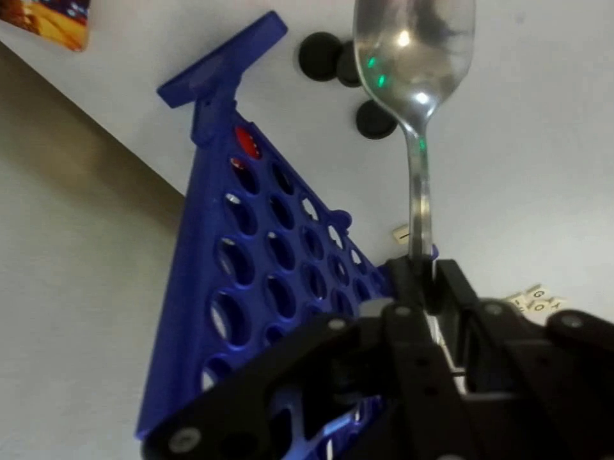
distance the silver spoon at pixel [417, 118] and the white table at pixel [535, 186]
(A) 46.5 cm
(B) 20.1 cm
(C) 30.5 cm
(D) 70.8 cm

(C) 30.5 cm

depth check: the silver spoon at pixel [417, 118] vs the white table at pixel [535, 186], which is farther
(A) the silver spoon
(B) the white table

(B) the white table

Pick the nearer of the point at [316, 234] and the point at [231, 172].
(A) the point at [231, 172]
(B) the point at [316, 234]

(A) the point at [231, 172]

Estimate depth: the point at [554, 78].
(A) 32.7 cm
(B) 56.1 cm

(A) 32.7 cm

Which one's further back, the point at [47, 244] or the point at [11, 344]?
(A) the point at [11, 344]
(B) the point at [47, 244]

(B) the point at [47, 244]

How far is the point at [88, 379] away from the point at [96, 250]?
(A) 21.7 cm
(B) 14.5 cm
(C) 9.7 cm

(C) 9.7 cm

How far is the point at [96, 250] from where the picture was taken?
(A) 21.1 cm
(B) 36.8 cm
(C) 12.1 cm
(D) 64.0 cm

(B) 36.8 cm

